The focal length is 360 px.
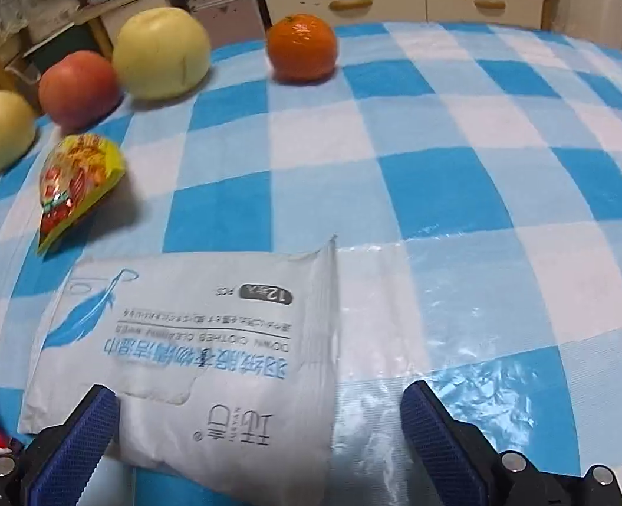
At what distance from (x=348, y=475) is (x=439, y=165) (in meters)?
0.15

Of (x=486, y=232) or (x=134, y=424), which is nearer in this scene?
(x=134, y=424)

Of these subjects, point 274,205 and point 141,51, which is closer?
point 274,205

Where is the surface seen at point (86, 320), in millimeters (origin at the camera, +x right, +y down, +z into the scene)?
(-90, 26, 125)

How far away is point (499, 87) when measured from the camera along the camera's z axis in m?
0.22

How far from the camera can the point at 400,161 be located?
0.18 metres

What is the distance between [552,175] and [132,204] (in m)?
0.24

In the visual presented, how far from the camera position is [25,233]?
200 mm

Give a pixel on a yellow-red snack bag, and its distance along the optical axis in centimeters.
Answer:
[77, 180], 16.6 centimeters

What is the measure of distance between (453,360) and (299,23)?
0.23 meters

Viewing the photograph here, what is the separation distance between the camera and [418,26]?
29.2 cm

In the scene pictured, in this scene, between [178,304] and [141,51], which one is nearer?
[178,304]

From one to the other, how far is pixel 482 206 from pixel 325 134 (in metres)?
0.10

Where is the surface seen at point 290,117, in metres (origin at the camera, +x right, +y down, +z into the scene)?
(-0.011, -0.086, 0.219)

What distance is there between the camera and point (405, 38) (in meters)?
0.28

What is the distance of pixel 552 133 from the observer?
0.19 m

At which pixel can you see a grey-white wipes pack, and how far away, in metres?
(201, 364), 0.112 metres

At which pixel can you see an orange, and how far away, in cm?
(302, 48), 22.0 cm

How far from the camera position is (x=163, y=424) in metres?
0.10

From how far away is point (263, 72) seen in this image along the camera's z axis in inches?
10.41
